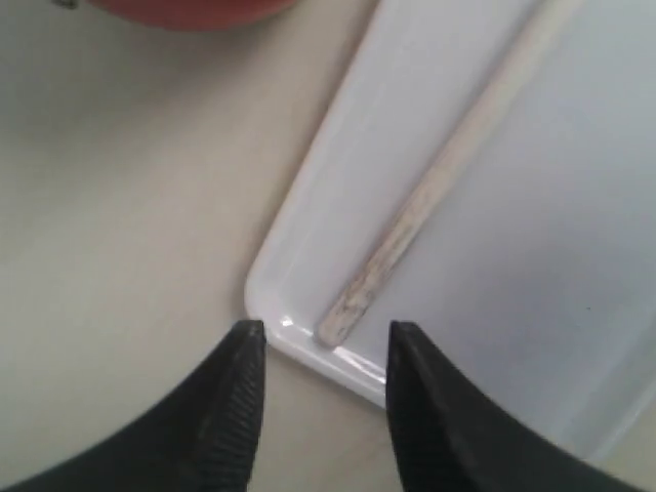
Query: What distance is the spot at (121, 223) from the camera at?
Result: 261 mm
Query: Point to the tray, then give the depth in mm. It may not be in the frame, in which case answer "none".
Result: (575, 256), 238 mm
